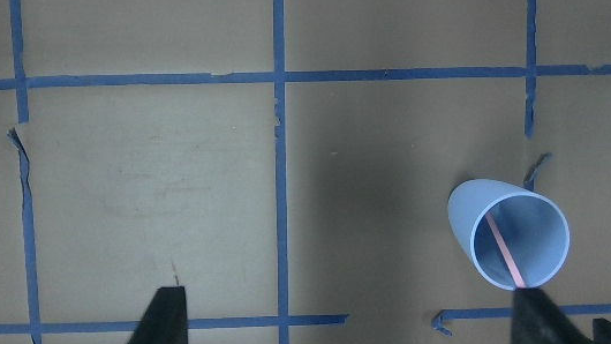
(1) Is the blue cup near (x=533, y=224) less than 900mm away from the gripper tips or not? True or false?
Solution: True
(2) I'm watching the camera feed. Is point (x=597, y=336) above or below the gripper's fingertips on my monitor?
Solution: Below
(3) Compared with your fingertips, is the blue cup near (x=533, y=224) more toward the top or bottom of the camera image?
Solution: Top
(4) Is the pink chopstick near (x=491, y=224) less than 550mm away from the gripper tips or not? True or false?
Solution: True
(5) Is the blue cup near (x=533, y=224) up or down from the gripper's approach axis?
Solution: Down
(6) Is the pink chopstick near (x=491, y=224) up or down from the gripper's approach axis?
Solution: Down
